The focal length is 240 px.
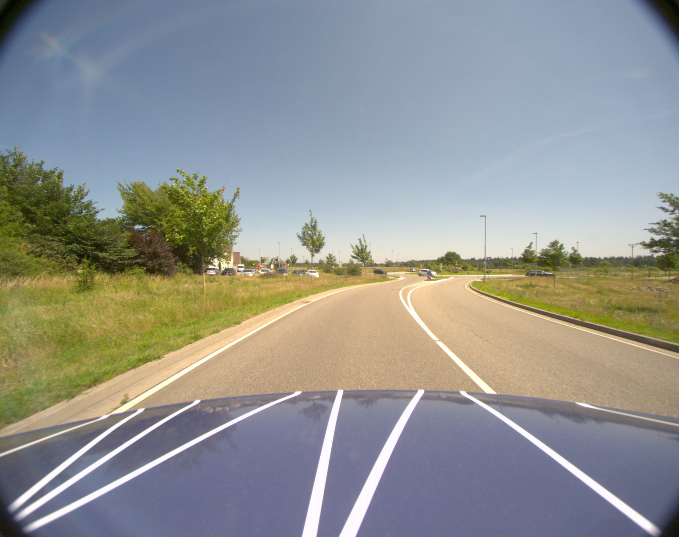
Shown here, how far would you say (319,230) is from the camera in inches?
999

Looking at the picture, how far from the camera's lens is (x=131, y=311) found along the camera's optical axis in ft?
20.2

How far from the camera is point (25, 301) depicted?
29.4 feet

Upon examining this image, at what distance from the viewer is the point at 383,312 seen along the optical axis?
9213 mm

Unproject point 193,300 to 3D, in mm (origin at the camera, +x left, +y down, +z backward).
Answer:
(5545, 1088, -8971)

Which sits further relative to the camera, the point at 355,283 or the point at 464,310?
the point at 355,283

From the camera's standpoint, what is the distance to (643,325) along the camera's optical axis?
7843 millimetres

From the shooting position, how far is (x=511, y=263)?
3029 inches

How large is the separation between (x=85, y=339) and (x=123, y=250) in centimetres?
1757

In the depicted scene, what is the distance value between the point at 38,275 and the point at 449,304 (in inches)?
786

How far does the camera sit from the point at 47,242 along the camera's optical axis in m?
15.0

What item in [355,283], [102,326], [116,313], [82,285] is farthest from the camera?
[355,283]

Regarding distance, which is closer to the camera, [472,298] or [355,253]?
[472,298]

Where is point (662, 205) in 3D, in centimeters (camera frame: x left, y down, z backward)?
(-1505, -307, -1116)

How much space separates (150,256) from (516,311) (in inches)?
1076

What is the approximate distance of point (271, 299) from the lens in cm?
1278

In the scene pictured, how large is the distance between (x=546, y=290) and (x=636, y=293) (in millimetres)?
5731

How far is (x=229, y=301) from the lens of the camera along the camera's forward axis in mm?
9762

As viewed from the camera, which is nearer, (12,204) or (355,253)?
(12,204)

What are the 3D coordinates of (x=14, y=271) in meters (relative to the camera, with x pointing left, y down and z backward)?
(14.34, 0.02, -10.46)

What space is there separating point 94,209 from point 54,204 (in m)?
2.75

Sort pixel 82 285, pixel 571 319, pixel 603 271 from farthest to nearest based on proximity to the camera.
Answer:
1. pixel 603 271
2. pixel 82 285
3. pixel 571 319

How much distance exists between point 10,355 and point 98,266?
58.4 feet
